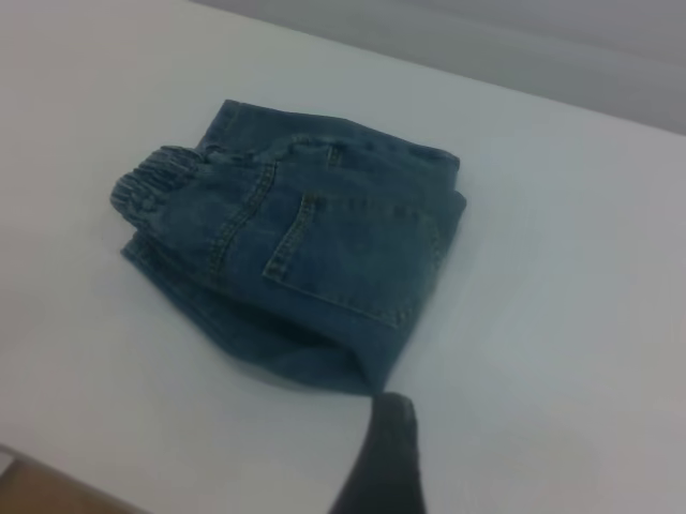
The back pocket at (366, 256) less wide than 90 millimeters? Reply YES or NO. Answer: NO
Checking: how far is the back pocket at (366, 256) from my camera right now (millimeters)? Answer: 526
